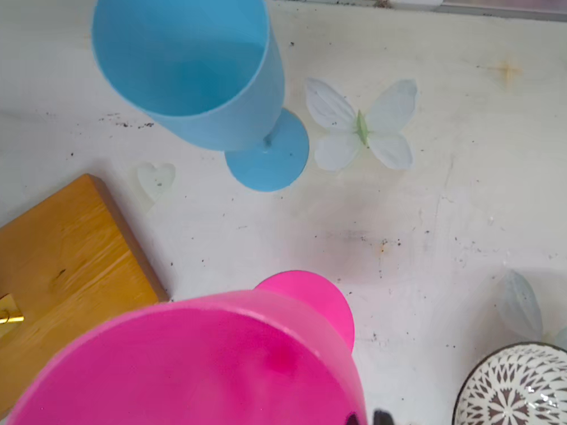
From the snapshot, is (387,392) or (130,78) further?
(387,392)

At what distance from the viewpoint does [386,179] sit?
1.070ft

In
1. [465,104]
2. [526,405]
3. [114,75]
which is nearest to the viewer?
[114,75]

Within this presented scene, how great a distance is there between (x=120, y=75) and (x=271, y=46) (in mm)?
74

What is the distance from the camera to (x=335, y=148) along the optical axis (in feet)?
1.11

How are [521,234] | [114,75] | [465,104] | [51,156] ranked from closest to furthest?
[114,75] < [521,234] < [465,104] < [51,156]

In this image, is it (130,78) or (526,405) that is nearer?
(130,78)

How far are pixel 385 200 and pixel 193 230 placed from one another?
16.8cm

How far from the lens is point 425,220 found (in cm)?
31.4

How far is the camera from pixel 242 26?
0.758 feet

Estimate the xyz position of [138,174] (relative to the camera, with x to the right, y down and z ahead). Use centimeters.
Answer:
(-12.1, -3.1, 37.2)

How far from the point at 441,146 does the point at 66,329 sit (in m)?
0.34

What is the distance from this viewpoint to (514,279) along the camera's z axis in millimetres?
290

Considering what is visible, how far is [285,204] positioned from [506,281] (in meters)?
0.20

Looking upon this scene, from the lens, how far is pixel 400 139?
1.079 feet

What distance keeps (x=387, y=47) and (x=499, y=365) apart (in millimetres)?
279

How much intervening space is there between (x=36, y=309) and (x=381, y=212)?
11.16 inches

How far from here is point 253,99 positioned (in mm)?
194

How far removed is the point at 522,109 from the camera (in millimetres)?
311

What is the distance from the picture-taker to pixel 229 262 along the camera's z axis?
1.125 feet

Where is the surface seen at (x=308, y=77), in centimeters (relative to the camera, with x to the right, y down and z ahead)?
(2.6, -11.7, 35.5)

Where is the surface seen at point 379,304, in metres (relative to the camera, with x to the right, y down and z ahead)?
(0.083, 0.074, 0.311)

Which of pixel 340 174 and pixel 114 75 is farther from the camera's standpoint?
pixel 340 174
